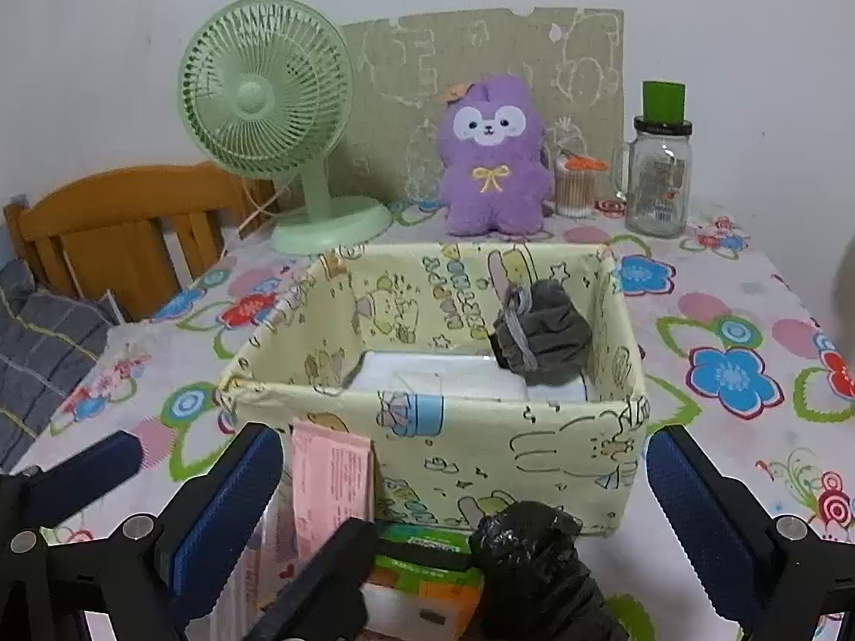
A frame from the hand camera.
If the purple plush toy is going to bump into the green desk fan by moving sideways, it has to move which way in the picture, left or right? Left
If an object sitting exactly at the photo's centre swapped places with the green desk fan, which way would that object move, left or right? Left
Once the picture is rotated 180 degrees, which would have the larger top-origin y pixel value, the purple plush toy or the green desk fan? The green desk fan
